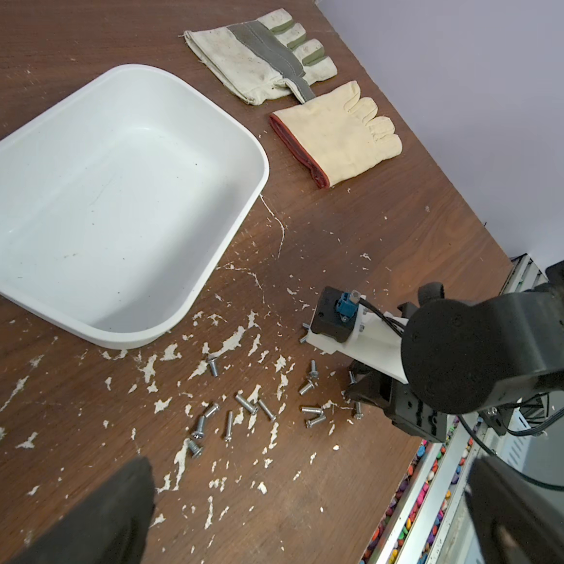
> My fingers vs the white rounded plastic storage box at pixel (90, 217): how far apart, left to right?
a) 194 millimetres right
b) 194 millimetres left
b
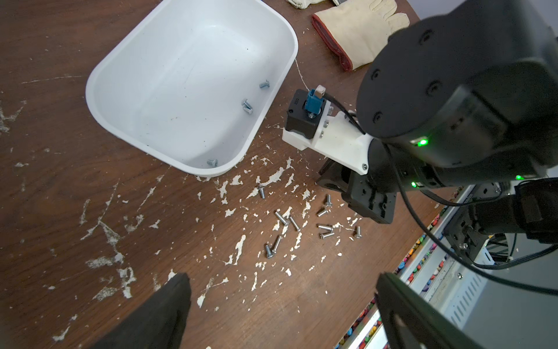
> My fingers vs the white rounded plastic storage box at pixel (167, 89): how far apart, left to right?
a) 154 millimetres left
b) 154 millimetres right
a
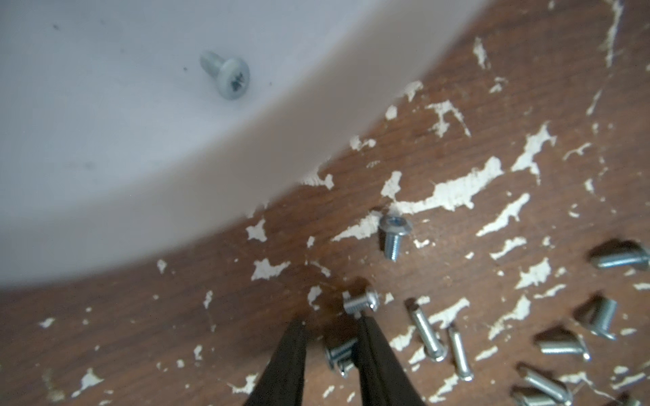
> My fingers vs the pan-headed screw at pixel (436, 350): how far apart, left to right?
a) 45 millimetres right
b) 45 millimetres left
a
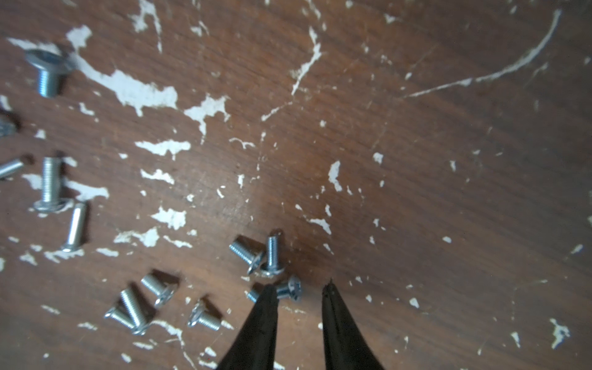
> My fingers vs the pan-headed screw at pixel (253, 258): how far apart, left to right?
20 millimetres left.
